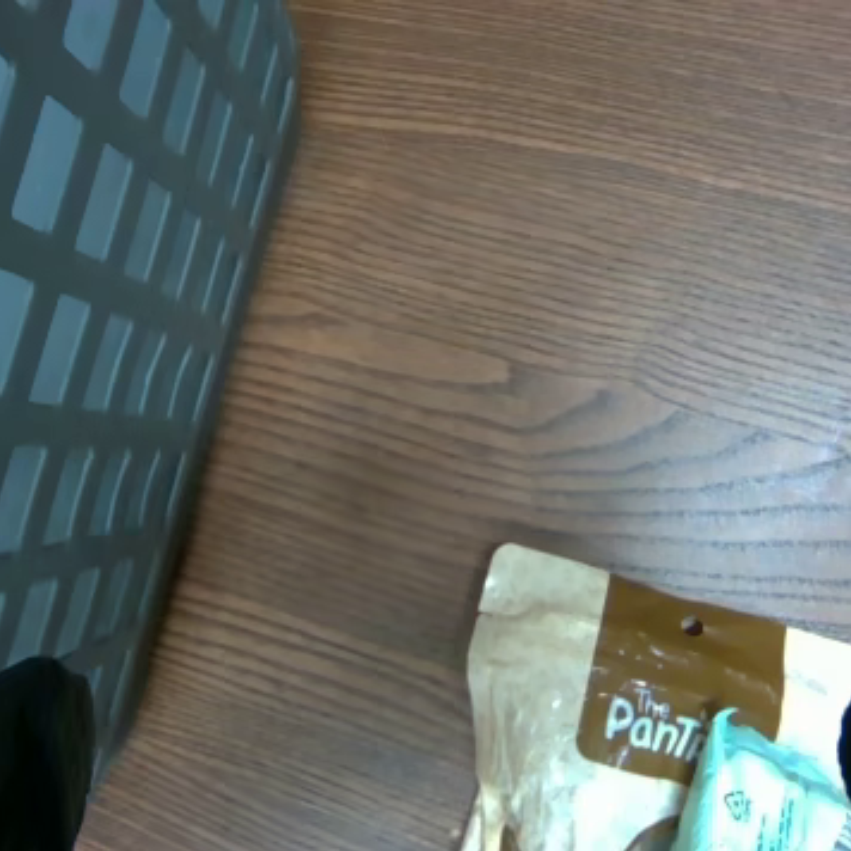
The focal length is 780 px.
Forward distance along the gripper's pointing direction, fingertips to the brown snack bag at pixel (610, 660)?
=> 13.8 centimeters
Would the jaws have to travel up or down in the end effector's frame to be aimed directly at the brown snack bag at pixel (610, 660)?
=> Down
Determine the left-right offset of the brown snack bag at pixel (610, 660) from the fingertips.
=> Right by 5.4 centimeters
